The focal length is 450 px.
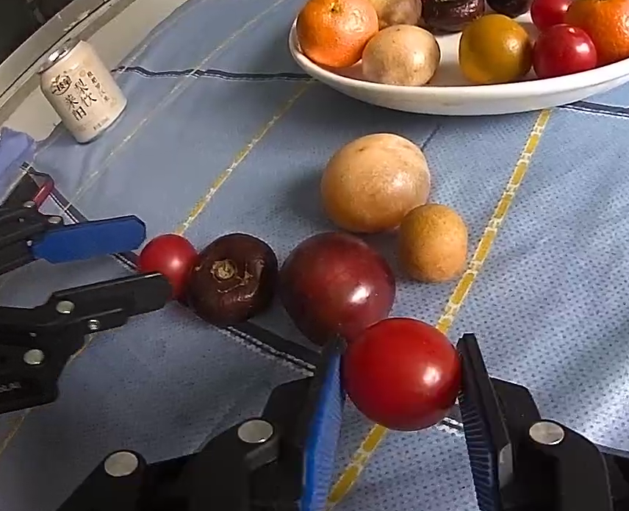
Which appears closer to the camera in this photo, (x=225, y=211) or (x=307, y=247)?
(x=307, y=247)

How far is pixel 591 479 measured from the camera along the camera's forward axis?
0.056m

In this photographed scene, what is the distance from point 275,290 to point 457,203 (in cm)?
8.5

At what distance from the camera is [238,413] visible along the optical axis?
16.5 cm

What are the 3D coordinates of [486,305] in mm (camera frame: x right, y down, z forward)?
(61, 18, 153)

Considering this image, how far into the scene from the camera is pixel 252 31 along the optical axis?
0.399 meters

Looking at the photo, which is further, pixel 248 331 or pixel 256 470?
pixel 248 331

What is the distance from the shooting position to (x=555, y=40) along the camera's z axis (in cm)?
16.6

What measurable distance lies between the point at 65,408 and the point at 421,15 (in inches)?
12.15

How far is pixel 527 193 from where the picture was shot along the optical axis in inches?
6.79

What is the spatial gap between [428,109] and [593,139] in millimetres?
80

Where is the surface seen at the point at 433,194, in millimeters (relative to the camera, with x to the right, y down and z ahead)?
(52, -27, 192)

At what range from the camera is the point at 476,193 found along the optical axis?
0.183 m

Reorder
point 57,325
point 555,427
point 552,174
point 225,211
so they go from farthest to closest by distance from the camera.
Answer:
point 225,211 > point 552,174 > point 57,325 > point 555,427

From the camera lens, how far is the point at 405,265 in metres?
0.160

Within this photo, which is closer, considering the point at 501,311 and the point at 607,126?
the point at 501,311

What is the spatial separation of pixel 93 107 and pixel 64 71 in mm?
47

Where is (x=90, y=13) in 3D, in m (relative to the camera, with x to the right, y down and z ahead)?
(-0.772, -0.751, 1.193)

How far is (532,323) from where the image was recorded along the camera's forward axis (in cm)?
14.2

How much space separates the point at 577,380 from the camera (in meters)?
0.124

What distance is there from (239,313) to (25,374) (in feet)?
0.297

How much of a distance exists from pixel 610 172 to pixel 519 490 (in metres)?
0.155

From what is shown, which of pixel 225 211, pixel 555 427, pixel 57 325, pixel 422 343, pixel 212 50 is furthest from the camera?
pixel 212 50
